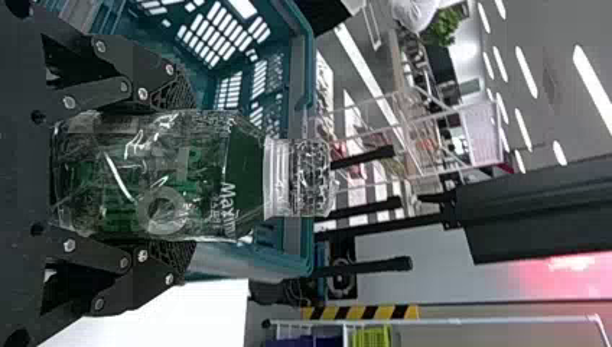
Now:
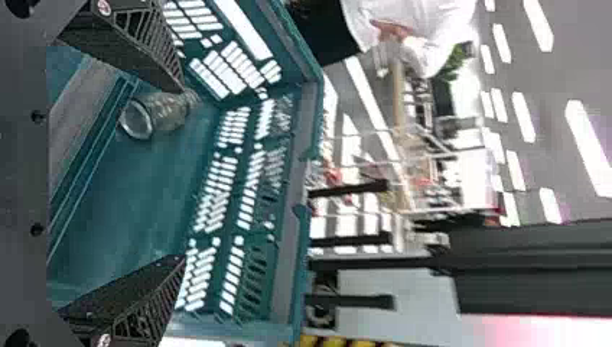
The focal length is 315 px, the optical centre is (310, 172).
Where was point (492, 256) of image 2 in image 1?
[500, 203]
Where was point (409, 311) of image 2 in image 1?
[425, 269]
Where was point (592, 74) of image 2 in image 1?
[594, 16]
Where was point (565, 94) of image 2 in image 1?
[566, 42]
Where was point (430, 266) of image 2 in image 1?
[441, 221]
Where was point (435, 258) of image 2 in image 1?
[444, 212]
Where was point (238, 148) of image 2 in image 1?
[236, 110]
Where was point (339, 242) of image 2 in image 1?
[351, 212]
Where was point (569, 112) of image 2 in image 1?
[572, 60]
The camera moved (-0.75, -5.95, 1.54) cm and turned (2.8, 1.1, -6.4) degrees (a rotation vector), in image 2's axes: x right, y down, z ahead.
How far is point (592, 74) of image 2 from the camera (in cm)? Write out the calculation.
Match in image 1: (594, 16)
Lens distortion: small
Corrected for the turn = (594, 16) rotated by (-2.8, -1.1, 6.4) degrees = (592, 68)
Disparity in y = 68 − 74 = -6 px, too small to triangulate
Depth ≈ 332.8 cm
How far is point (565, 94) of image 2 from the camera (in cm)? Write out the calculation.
Match in image 1: (566, 42)
Lens distortion: small
Corrected for the turn = (566, 42) rotated by (-2.8, -1.1, 6.4) degrees = (564, 89)
Disparity in y = 89 − 94 = -5 px, too small to triangulate
Depth ≈ 400.7 cm
